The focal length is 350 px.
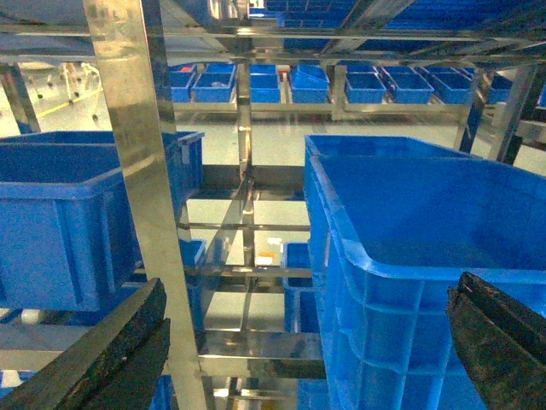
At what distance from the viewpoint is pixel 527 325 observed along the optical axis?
0.254 feet

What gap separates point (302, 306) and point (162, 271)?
2.209 ft

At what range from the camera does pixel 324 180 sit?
0.440m

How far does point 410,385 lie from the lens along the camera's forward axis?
25.2 cm

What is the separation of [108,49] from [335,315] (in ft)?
0.882

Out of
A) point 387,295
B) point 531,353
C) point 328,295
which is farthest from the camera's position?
point 328,295

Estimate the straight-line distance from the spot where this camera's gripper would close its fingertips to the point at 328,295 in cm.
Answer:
25.3

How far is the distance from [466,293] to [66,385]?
9.7 centimetres

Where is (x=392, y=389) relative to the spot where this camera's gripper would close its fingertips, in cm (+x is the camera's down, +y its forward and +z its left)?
(10.6, 15.1, -7.2)

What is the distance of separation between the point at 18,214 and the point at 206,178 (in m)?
0.710

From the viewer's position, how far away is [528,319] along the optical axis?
0.081m

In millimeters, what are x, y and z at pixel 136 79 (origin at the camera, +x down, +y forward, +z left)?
(-95, 241, 103)

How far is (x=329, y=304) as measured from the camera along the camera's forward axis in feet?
1.103

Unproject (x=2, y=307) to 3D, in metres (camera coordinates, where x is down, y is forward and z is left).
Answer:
(0.120, 0.445, 0.363)

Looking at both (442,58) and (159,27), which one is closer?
(159,27)

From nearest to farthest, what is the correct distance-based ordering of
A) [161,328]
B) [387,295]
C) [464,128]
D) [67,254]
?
[161,328] < [387,295] < [67,254] < [464,128]

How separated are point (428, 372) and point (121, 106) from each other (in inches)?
11.44

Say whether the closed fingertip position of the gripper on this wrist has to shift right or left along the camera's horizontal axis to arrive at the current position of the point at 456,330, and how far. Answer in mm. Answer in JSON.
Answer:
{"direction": "right", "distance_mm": 42}

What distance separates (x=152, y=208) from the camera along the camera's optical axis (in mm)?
294

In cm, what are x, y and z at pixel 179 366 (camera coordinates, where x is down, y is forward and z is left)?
(17.8, 40.1, 11.9)

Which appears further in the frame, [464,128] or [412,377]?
[464,128]

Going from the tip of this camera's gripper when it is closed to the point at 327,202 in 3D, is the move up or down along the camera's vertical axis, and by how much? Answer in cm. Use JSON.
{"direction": "up", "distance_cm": 3.6}

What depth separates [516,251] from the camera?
537 mm

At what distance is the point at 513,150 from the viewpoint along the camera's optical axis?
0.951m

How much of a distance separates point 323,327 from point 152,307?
308mm

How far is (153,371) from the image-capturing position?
0.310 feet

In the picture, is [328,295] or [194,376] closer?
[328,295]
